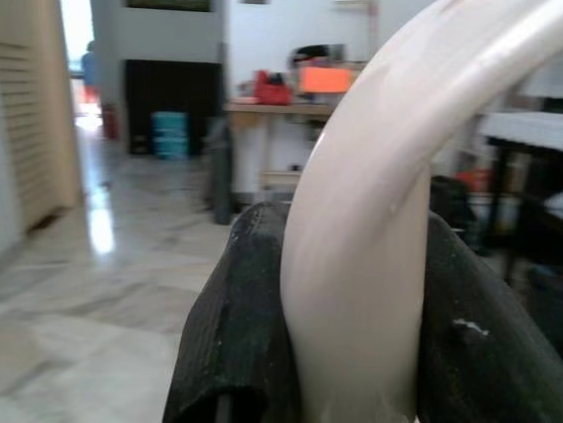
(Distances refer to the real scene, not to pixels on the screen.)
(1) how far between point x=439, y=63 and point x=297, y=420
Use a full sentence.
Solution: The Euclidean distance from point x=439, y=63 to point x=297, y=420 measures 6.2 centimeters.
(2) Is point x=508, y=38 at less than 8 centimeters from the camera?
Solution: Yes
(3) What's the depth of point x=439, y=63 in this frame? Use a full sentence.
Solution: The range from the camera to point x=439, y=63 is 6.8 centimeters.
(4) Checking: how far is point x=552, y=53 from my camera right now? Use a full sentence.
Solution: The camera is separated from point x=552, y=53 by 6.6 centimeters.
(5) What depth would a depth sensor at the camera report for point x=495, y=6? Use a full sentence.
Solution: Relative to the camera, point x=495, y=6 sits at a depth of 6.5 centimeters.
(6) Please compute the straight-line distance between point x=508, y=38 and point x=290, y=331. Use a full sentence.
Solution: Taking depth into account, point x=508, y=38 and point x=290, y=331 are 5.6 centimeters apart.
